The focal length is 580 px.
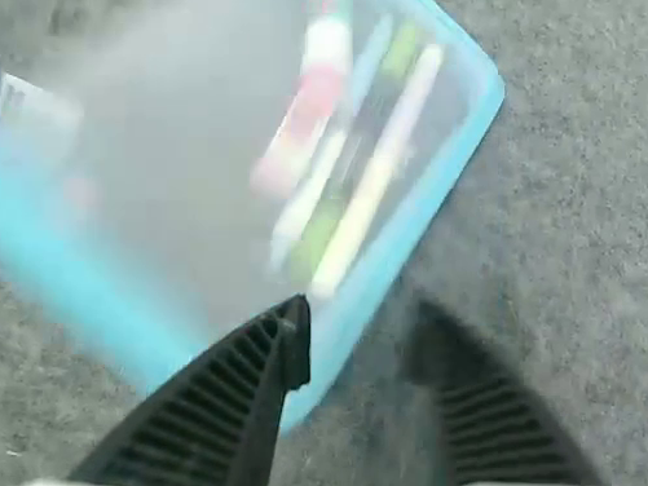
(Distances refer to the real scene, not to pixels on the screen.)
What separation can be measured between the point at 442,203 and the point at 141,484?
20.2 cm

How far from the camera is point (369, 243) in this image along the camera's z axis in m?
0.247

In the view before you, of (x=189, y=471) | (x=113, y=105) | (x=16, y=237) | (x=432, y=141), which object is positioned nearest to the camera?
(x=189, y=471)

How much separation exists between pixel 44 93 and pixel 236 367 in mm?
173

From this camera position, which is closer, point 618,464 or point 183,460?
point 183,460

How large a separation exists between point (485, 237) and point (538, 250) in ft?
0.091

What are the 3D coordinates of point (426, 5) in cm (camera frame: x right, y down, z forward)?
(5.4, -12.7, 30.4)

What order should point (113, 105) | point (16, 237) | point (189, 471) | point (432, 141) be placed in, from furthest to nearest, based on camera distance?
point (432, 141) → point (113, 105) → point (16, 237) → point (189, 471)

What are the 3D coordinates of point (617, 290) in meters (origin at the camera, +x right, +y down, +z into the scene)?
(0.140, 0.023, 0.271)

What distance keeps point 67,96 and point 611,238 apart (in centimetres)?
25.2

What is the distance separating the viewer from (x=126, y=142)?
0.767ft

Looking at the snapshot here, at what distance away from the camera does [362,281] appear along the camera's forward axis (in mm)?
240

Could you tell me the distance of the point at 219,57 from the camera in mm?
261

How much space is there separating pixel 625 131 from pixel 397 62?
133 millimetres

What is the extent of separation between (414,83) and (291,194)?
0.095 metres

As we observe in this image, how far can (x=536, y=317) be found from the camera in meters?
0.254

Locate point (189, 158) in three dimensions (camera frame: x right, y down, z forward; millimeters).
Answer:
(-53, -34, 236)

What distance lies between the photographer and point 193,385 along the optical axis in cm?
10.1

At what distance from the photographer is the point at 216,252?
222 millimetres

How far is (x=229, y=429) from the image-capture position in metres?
0.094

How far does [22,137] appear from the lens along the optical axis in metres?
0.224

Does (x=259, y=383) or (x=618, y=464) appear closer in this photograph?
(x=259, y=383)

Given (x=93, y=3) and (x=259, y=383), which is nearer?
(x=259, y=383)
